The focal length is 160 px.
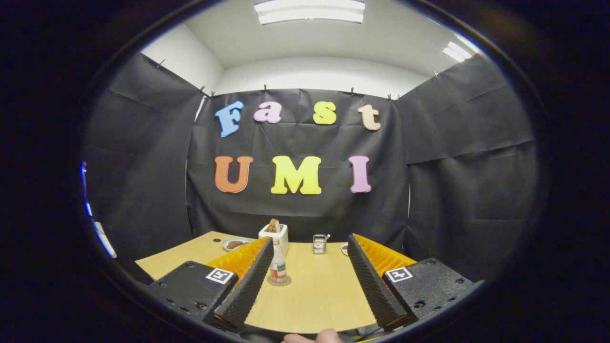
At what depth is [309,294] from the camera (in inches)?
15.16

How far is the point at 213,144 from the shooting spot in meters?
1.136

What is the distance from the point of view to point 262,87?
1.318 metres

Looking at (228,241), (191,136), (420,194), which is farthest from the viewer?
(191,136)

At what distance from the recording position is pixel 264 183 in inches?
41.89

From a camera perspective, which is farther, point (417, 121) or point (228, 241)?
point (417, 121)

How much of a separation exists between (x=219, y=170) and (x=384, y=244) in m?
1.452

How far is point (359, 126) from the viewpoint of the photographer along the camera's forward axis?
115.7cm

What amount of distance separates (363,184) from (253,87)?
152.5cm

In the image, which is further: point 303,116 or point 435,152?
point 303,116

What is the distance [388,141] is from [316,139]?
0.596m

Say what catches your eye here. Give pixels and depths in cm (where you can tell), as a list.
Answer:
- white toaster (275, 234)
- small dish (344, 248)
- small metal cup (319, 244): 76.2 cm
- wooden table (319, 295)
- round flat coaster (279, 282): 45.2 cm
- plate (225, 246): 71.5 cm

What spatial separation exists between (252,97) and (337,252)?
1.563 m

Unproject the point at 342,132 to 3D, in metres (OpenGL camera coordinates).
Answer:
(0.258, 0.404, -1.155)

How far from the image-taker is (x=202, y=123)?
113.6 cm

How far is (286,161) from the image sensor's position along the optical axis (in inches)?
43.21

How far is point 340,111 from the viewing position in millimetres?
1191

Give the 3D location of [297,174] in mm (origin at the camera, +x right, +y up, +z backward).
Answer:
(-81, 22, -1075)
